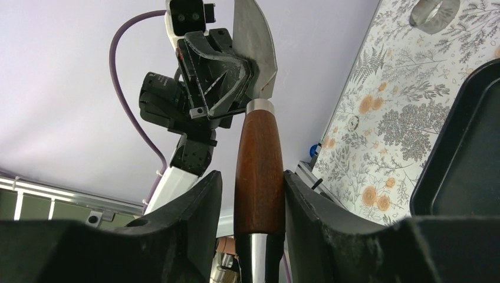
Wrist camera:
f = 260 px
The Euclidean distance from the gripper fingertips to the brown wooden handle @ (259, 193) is 3 centimetres.
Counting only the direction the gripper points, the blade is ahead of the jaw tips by 12 centimetres.
